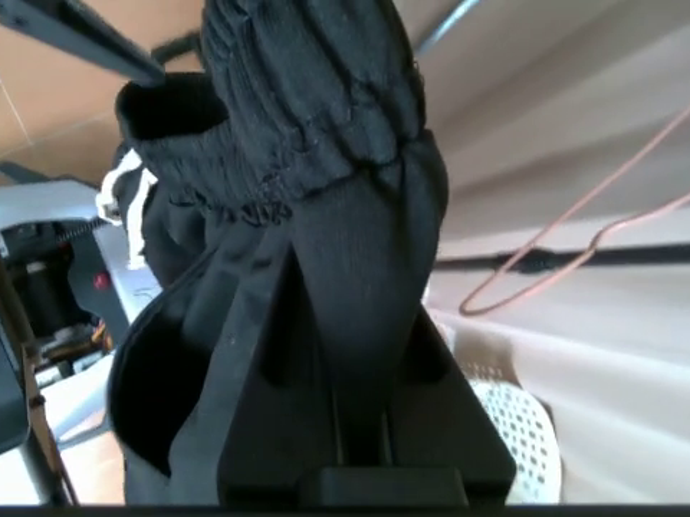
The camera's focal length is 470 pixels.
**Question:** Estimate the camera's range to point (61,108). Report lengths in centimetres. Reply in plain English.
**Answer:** Depth: 110.1 centimeters.

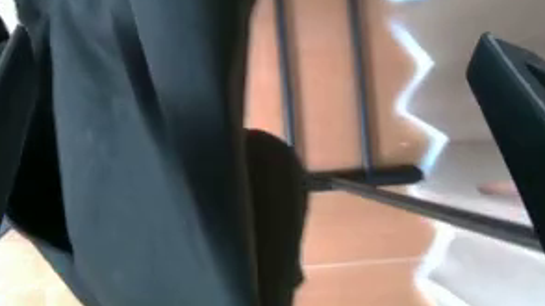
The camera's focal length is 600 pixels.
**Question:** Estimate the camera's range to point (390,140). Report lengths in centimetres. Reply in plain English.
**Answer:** Depth: 133.6 centimeters.

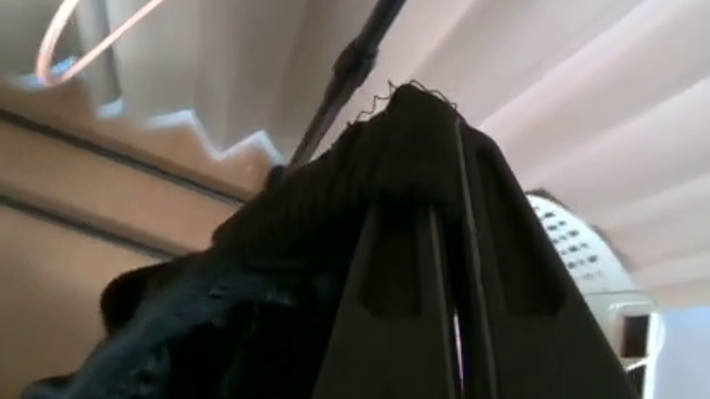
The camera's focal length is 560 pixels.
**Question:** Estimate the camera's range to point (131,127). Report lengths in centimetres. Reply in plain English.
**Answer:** Depth: 124.5 centimeters.

